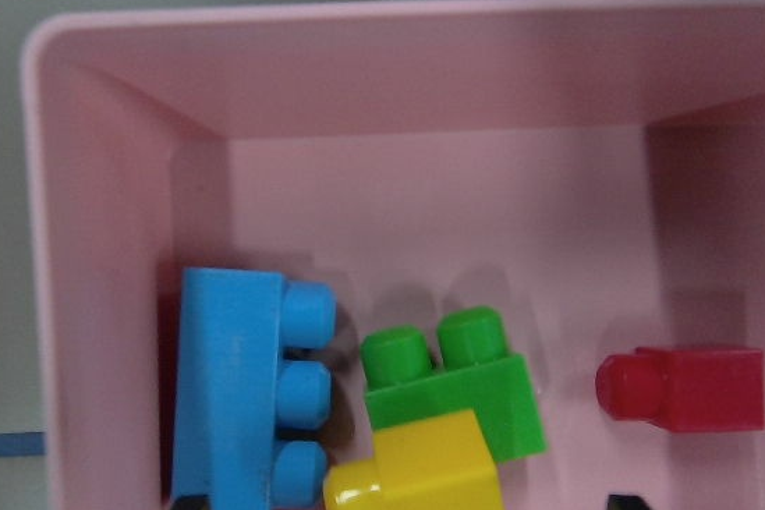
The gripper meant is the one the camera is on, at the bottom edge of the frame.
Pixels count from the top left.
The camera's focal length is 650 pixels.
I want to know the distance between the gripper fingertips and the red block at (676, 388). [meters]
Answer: 0.152 m.
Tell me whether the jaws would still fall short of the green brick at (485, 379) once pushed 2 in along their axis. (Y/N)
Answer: Y.
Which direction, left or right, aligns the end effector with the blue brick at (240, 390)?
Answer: Left.
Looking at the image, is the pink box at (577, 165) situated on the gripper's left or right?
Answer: Right.
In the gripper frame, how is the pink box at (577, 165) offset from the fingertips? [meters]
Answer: Right: 0.085 m, then up: 0.090 m, then forward: 0.150 m.
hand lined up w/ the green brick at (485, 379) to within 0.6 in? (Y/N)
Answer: N.
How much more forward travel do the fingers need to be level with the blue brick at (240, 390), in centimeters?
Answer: 9.9 cm.
